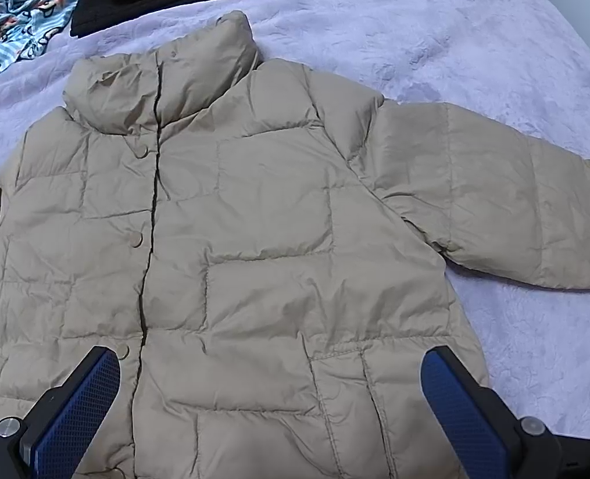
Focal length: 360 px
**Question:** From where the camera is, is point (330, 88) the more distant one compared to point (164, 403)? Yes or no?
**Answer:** Yes.

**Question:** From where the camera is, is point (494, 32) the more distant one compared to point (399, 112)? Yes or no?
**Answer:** Yes.

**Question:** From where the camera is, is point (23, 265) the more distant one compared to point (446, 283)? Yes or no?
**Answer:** Yes.

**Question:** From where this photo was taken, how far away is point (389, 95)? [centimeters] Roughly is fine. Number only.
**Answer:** 38

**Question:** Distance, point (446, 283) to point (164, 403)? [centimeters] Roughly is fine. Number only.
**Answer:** 24

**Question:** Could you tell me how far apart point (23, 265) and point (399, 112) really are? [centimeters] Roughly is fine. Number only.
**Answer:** 43

